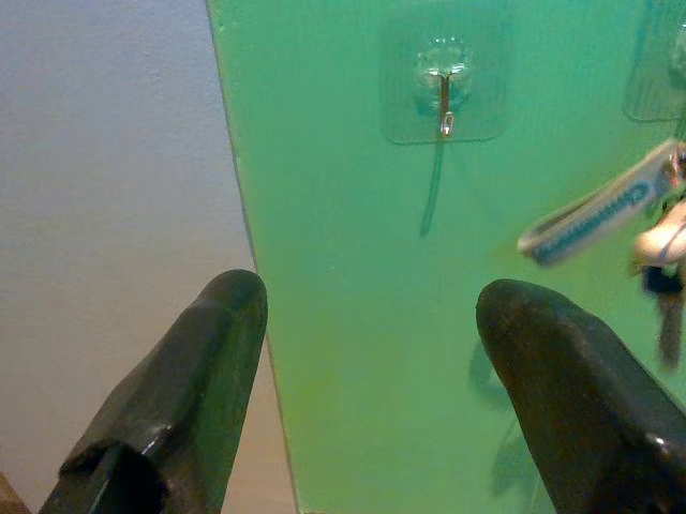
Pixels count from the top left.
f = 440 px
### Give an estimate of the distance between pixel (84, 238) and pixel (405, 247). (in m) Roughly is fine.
approx. 0.20 meters

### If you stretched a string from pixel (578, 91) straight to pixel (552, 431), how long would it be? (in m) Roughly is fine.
approx. 0.17 meters

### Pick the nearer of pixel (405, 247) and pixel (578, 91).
pixel (578, 91)

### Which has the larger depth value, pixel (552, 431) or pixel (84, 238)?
pixel (84, 238)

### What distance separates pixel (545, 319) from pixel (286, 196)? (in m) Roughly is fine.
approx. 0.17 meters

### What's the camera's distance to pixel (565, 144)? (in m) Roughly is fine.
approx. 0.20 meters

